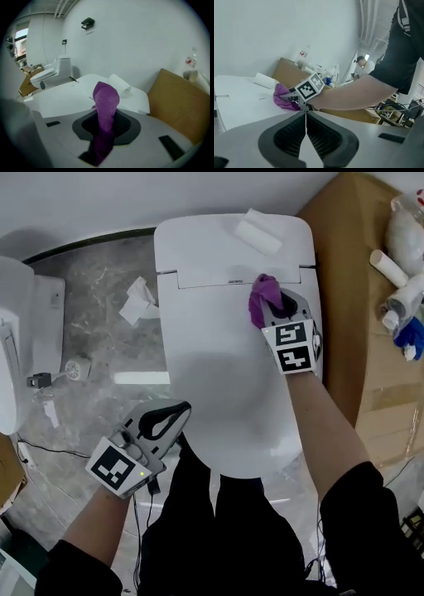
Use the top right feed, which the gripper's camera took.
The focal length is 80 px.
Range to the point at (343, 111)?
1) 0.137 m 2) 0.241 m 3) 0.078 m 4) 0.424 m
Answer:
4
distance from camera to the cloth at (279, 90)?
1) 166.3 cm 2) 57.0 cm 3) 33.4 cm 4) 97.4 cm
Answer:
3
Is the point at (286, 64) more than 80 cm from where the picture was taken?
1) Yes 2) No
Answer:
2
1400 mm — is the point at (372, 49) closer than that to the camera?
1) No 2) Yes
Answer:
1
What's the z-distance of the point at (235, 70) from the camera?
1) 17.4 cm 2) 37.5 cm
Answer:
2
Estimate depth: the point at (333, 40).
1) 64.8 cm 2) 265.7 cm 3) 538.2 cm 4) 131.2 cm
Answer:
4
